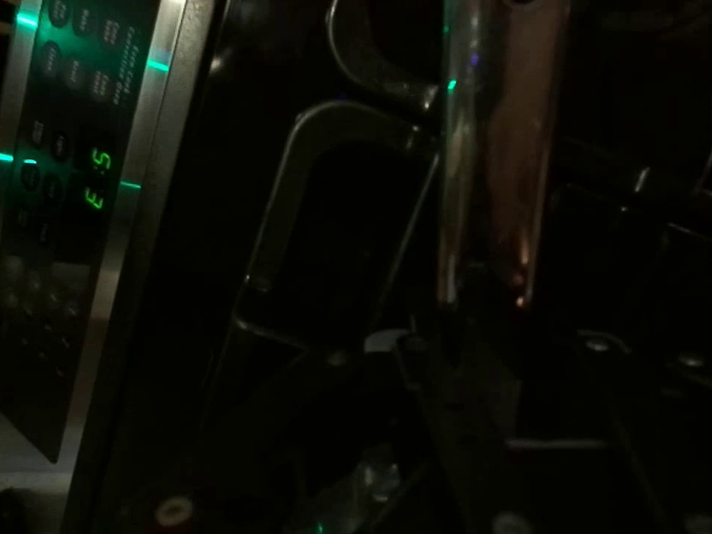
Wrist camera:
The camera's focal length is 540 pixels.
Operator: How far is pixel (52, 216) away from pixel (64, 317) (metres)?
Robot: The distance is about 0.057 m.
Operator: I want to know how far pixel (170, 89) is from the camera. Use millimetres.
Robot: The camera is 266 mm from pixel (170, 89).
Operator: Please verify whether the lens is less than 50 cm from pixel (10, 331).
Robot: Yes
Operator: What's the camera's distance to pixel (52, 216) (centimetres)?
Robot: About 31.5 cm.
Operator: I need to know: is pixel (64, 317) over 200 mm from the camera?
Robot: Yes
